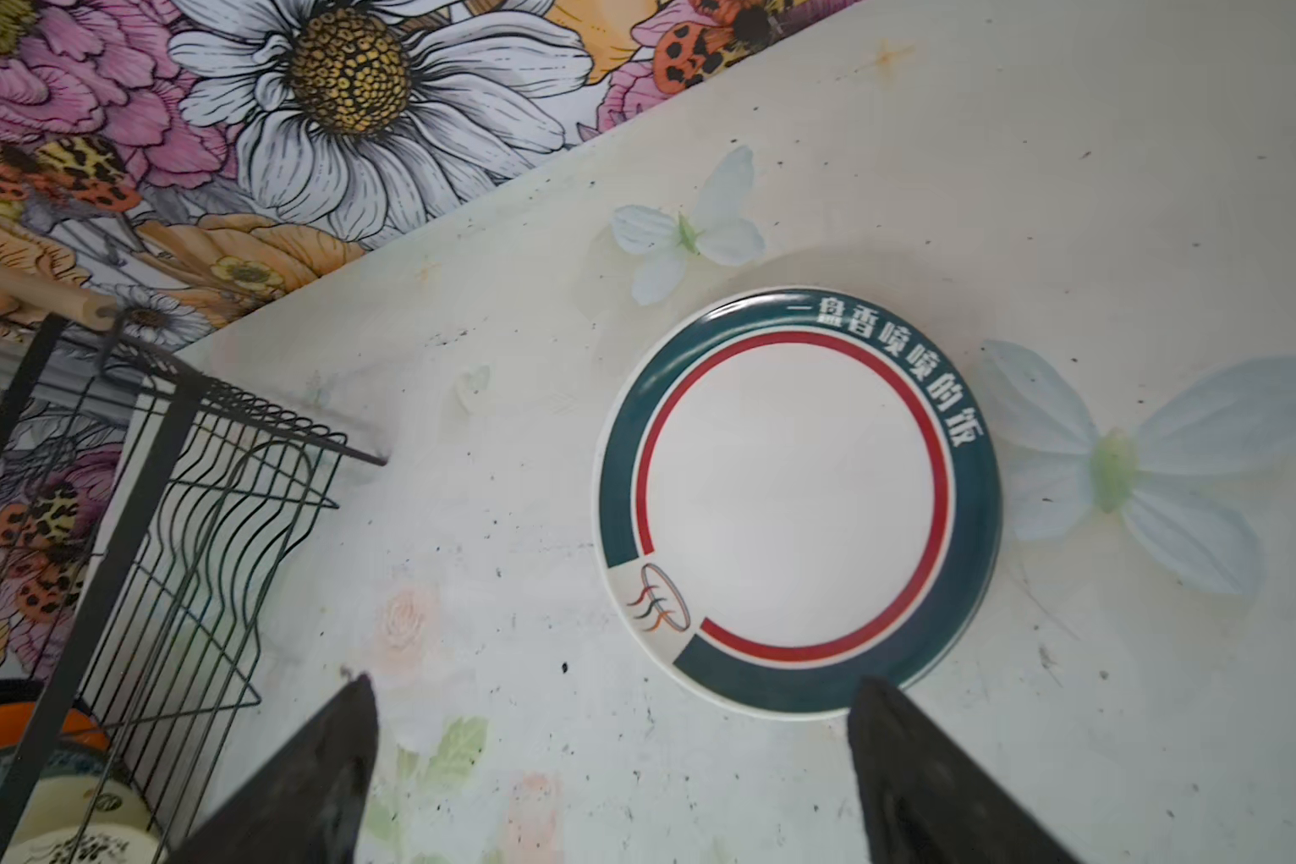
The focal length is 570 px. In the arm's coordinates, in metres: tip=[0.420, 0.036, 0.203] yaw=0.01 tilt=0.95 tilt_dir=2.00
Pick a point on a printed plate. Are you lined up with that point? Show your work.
Printed plate: at (797, 509)
Where the gripper would land if lowered vertically: (813, 659)
Offset right in the picture ≈ -0.003 m
Offset up in the picture ≈ 0.058 m
Picture right, in the arm's axes = (cos(yaw), sin(yaw)) = (cos(0.01), sin(0.01)) = (1.000, 0.010)
Picture up, in the arm's axes = (-sin(yaw), cos(yaw)) = (-0.010, 1.000)
Move = offset right × picture right + offset up × picture up = -0.003 × (1.000, 0.010) + 0.058 × (-0.010, 1.000) = (-0.004, 0.058) m
Goal = tip + move = (0.420, 0.036) + (-0.004, 0.058) = (0.416, 0.094) m
Length of the move = √((-0.004)² + 0.058²) = 0.058 m
Lined up (within 0.02 m)? 0.058 ≥ 0.02, so no
